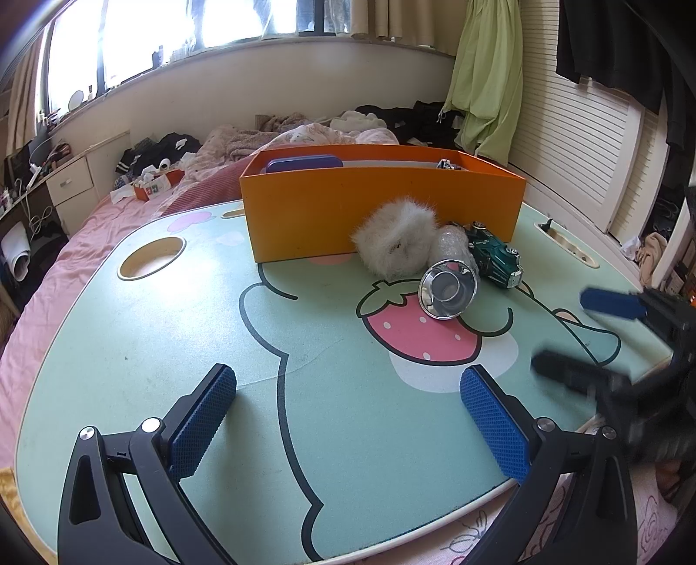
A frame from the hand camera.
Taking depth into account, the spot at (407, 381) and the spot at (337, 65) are 56.4 in apart.
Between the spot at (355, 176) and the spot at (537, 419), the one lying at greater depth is the spot at (355, 176).
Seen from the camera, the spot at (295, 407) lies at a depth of 4.2 in.
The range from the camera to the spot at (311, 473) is 3.3 in.
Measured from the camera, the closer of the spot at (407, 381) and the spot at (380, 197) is the spot at (407, 381).
